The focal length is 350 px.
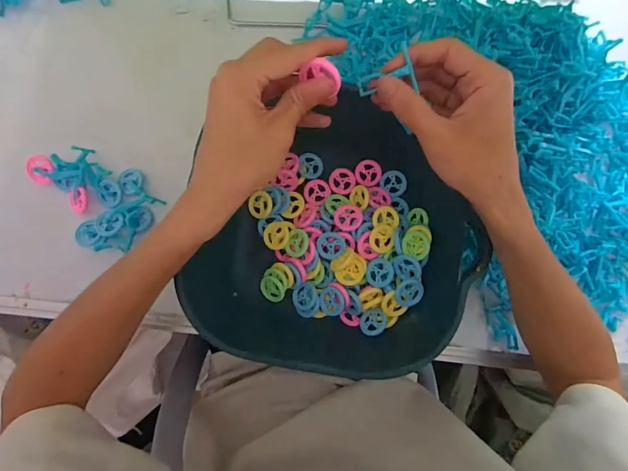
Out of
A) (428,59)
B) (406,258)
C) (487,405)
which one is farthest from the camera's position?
(487,405)

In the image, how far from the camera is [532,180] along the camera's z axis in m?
0.386

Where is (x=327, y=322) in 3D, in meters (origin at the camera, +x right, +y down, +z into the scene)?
(0.014, 0.092, 0.373)

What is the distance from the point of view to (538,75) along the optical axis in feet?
1.273

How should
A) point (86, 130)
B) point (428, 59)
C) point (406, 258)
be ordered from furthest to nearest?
point (86, 130)
point (406, 258)
point (428, 59)

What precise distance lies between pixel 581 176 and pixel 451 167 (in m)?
0.290

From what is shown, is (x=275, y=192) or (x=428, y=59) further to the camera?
(x=275, y=192)

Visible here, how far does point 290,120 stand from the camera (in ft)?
0.772

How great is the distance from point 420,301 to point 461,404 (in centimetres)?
41.0

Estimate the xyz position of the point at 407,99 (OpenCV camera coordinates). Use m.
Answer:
(0.063, -0.091, 0.235)

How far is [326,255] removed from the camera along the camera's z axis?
0.372 meters

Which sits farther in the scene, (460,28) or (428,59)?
(460,28)

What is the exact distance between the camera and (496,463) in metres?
0.307

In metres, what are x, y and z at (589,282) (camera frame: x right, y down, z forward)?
(0.313, 0.053, 0.401)

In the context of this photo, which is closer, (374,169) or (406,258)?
(406,258)

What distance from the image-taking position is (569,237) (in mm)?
392

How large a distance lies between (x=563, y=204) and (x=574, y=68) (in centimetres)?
14.4

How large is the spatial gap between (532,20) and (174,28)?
409 millimetres

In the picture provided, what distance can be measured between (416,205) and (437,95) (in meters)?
0.145

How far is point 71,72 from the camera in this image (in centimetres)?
38.5

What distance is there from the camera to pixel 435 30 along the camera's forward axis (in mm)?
406

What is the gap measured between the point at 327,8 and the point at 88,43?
10.66 inches

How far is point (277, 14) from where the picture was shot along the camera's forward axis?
0.422 m
